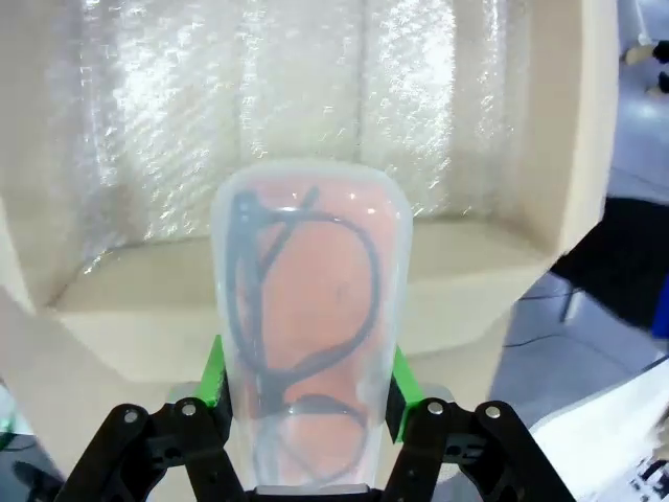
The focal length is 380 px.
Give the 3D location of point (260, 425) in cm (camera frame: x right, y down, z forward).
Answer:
(-2.6, 5.9, 12.4)

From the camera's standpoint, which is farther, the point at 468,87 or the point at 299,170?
the point at 468,87

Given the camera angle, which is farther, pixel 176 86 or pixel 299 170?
pixel 176 86

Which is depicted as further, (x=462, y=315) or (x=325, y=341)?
(x=462, y=315)

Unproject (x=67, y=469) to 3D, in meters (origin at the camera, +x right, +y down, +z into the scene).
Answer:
(-0.368, 0.289, 0.369)

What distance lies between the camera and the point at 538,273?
0.26m

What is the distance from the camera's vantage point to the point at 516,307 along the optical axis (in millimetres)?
1518

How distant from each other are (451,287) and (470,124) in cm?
13.5

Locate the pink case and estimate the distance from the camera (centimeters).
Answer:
[308,313], 11.3 centimeters

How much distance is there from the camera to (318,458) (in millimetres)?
130

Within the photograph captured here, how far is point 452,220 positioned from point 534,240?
0.228ft

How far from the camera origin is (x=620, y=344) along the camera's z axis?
1.87 meters

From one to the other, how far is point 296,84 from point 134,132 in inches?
4.80

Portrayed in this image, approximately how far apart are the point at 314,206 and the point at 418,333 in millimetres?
217

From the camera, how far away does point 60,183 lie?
0.20 metres

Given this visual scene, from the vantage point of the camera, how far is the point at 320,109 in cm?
25.9

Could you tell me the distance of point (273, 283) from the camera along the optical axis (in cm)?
11.0

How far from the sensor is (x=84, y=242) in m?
0.23
